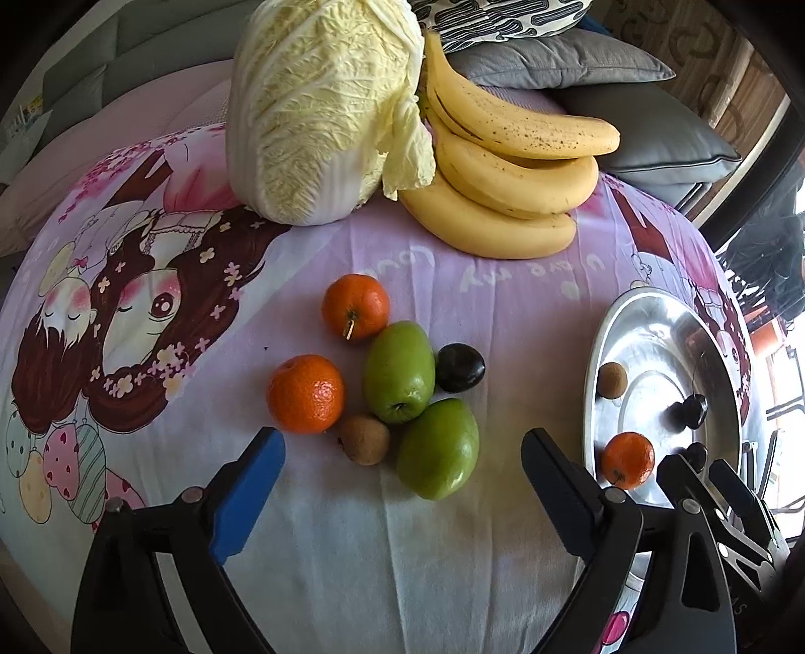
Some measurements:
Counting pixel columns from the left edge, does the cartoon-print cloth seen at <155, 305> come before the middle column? yes
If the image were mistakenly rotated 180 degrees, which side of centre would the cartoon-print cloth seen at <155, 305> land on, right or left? right
